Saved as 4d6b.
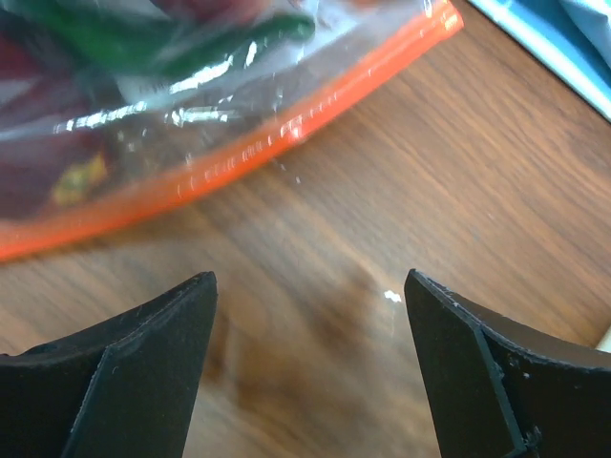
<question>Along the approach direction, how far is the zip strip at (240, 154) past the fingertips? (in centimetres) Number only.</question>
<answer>5.8</answer>
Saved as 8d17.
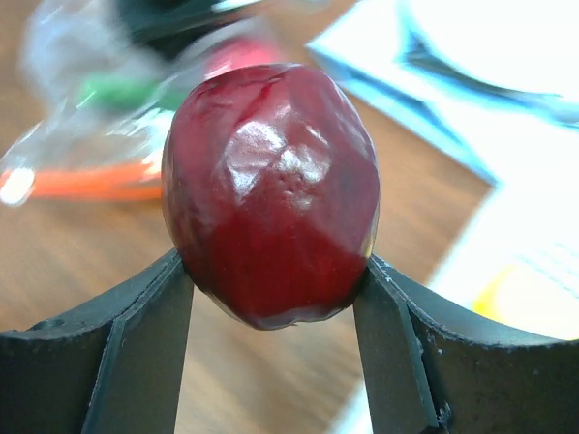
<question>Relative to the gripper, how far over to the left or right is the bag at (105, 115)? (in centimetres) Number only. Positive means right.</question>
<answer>-15.9</answer>
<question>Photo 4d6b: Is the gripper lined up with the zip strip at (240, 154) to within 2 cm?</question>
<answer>No</answer>
